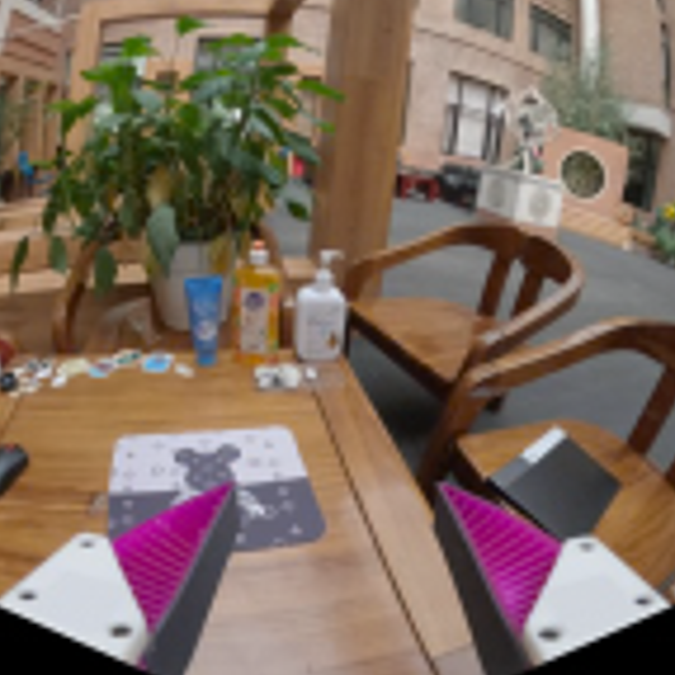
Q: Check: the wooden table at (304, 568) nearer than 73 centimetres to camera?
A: Yes
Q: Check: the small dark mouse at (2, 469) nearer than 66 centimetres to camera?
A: Yes
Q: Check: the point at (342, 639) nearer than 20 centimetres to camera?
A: No
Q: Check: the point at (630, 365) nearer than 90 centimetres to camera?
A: No
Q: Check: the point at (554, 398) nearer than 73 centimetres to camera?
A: No
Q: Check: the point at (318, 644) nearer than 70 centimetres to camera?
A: Yes
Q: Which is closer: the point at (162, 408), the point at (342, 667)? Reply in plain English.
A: Looks like the point at (342, 667).
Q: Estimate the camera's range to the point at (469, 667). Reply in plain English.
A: Approximately 27.7 centimetres.
